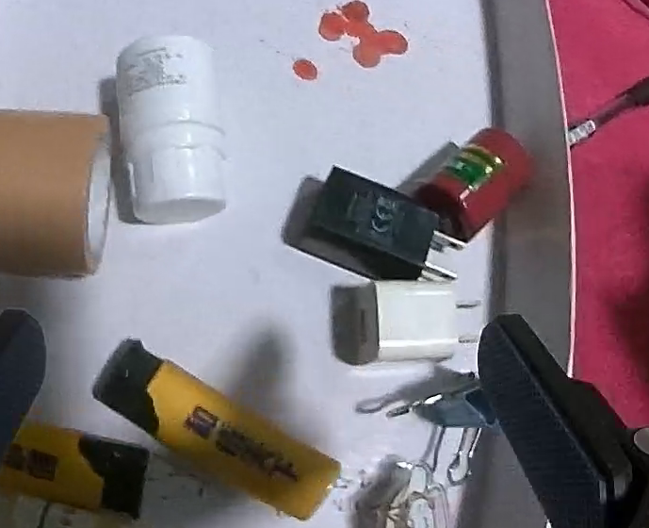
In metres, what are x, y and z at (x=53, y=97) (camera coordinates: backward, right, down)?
(-0.205, -0.107, -0.064)

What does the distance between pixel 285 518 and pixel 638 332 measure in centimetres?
17.1

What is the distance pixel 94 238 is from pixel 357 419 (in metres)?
0.108

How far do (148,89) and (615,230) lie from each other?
0.214 meters

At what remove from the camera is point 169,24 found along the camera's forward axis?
8.91 inches

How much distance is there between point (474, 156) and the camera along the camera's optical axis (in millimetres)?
211

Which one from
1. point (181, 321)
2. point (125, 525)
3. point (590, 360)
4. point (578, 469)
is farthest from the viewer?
point (590, 360)

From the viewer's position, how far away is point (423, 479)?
194 millimetres

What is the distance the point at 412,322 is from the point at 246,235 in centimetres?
6.8

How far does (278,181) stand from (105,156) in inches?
2.70

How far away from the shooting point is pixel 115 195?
0.200 metres

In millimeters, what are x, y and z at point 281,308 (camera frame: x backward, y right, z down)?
(-204, -15, 16)

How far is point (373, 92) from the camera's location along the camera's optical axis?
24.0cm

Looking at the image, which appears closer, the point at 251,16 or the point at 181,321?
the point at 181,321

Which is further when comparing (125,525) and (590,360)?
(590,360)

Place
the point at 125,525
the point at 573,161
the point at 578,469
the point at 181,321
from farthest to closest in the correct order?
1. the point at 573,161
2. the point at 181,321
3. the point at 125,525
4. the point at 578,469

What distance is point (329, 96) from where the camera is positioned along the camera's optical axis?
0.234 metres

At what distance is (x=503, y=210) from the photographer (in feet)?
0.769

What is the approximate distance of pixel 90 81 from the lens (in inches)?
8.31

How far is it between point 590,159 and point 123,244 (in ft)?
0.704

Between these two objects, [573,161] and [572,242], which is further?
[573,161]

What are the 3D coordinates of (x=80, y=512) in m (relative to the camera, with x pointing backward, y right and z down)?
(-0.157, -0.072, 0.080)

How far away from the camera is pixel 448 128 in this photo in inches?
9.60
